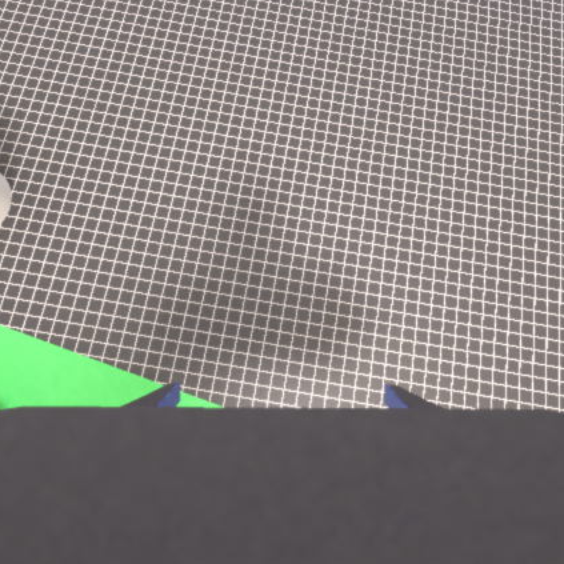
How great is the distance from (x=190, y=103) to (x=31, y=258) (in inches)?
6.34

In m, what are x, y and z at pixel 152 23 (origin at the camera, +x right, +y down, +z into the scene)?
(-0.104, -0.207, 0.269)

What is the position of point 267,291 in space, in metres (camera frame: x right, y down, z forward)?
(-0.010, 0.007, 0.220)

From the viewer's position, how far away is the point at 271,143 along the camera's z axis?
0.814 feet

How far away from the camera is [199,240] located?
0.744 ft

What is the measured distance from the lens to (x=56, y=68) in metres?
0.255

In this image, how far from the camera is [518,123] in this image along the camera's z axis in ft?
0.864

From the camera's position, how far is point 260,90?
0.850 ft

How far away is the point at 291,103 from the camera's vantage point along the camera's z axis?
258 millimetres

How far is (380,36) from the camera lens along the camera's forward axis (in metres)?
0.277

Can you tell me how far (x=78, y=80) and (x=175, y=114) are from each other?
0.080m

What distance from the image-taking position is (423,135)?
0.256m

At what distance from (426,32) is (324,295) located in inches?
9.57

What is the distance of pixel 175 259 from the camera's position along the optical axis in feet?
0.730

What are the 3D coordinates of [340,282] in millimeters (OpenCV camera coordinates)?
(42, 1, 224)

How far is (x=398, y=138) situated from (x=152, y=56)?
203 millimetres
